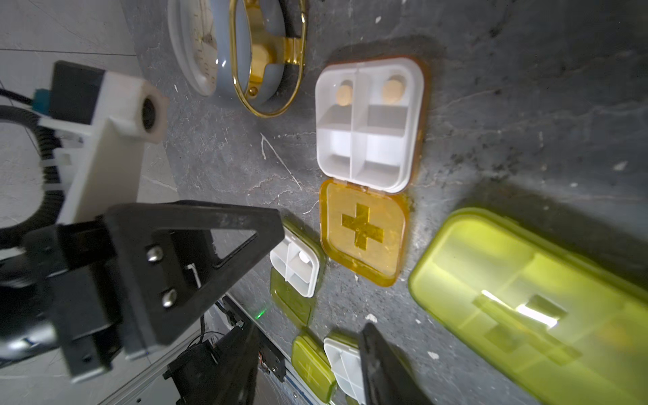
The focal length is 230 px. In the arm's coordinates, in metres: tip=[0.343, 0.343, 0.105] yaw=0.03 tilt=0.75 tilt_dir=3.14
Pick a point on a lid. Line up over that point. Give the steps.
Lid: at (550, 317)
Going straight down, the gripper lands at: (403, 239)
Error right in the picture ≈ 0.072 m
Error up in the picture ≈ 0.001 m
Picture right, in the arm's axes = (cos(yaw), sin(yaw)) = (cos(0.03), sin(0.03)) = (1.000, 0.030)
Picture up, in the arm's axes = (-sin(yaw), cos(yaw)) = (-0.030, 1.000)
Move = error right × picture right + error up × picture up = 0.072 × (1.000, 0.030) + 0.001 × (-0.030, 1.000) = (0.072, 0.003) m
Target = tip + move = (0.343, 0.343) + (0.072, 0.003) = (0.415, 0.346) m
Distance to move = √(0.072² + 0.003²) = 0.072 m
Already lined up (within 0.02 m)? 0.072 ≥ 0.02, so no
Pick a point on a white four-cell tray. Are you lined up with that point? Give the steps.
White four-cell tray: at (368, 131)
Going straight down, the gripper lands at: (403, 239)
Error right in the picture ≈ -0.026 m
Error up in the picture ≈ 0.066 m
Picture right, in the arm's axes = (cos(yaw), sin(yaw)) = (cos(0.03), sin(0.03)) = (1.000, 0.030)
Picture up, in the arm's axes = (-sin(yaw), cos(yaw)) = (-0.030, 1.000)
Move = error right × picture right + error up × picture up = -0.026 × (1.000, 0.030) + 0.066 × (-0.030, 1.000) = (-0.028, 0.065) m
Target = tip + move = (0.343, 0.343) + (-0.028, 0.065) = (0.315, 0.408) m
Distance to move = √((-0.028)² + 0.065²) = 0.071 m
Lined up (within 0.02 m)? 0.071 ≥ 0.02, so no
